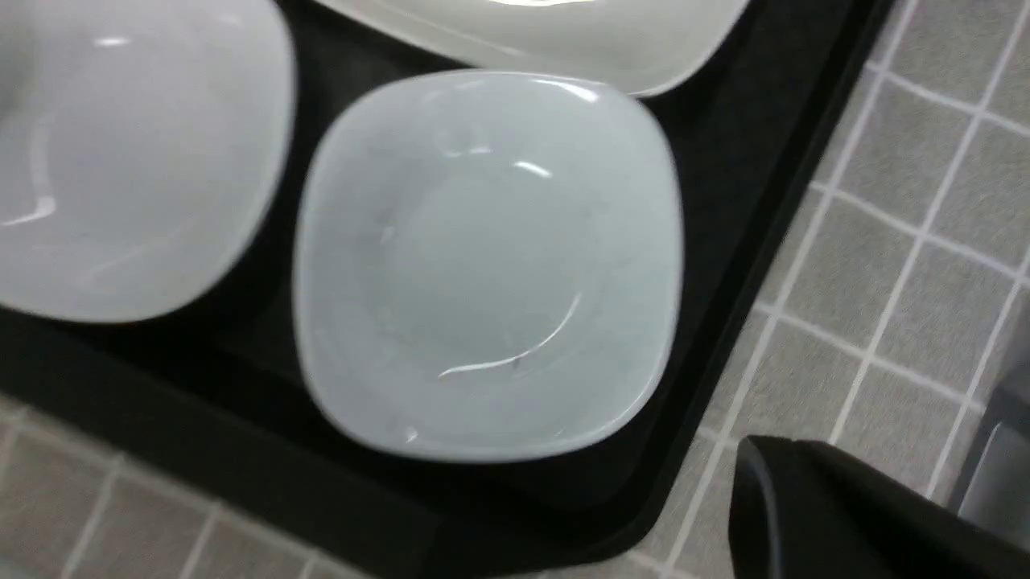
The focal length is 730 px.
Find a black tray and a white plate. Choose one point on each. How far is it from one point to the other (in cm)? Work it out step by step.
Black tray: pixel (177, 384), depth ≈ 23.9 cm
White plate: pixel (488, 264), depth ≈ 26.0 cm
Difference across the image ≈ 10.9 cm
Depth difference = 26.0 − 23.9 = 2.1 cm
Straight-line distance = √(difference across the image² + depth difference²) = √(10.9² + 2.1²) = 11.1 cm
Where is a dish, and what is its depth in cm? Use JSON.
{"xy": [634, 45], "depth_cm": 25.9}
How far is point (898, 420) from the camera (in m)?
0.261
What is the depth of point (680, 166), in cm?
26.4
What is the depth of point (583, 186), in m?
0.259
